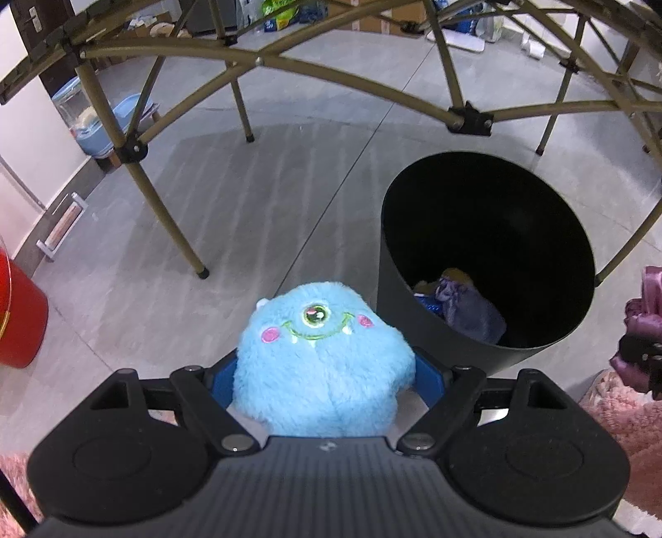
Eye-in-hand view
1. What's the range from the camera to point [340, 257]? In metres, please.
About 0.571 metres from the camera.
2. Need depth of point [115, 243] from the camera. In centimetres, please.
It's roughly 64.7 centimetres from the lens.
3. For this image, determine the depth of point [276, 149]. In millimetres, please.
753 millimetres, roughly.
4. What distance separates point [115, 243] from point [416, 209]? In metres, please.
Straight line: 0.714 metres.
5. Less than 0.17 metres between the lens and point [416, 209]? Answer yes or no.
No.
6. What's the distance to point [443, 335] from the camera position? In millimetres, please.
Its depth is about 221 millimetres.
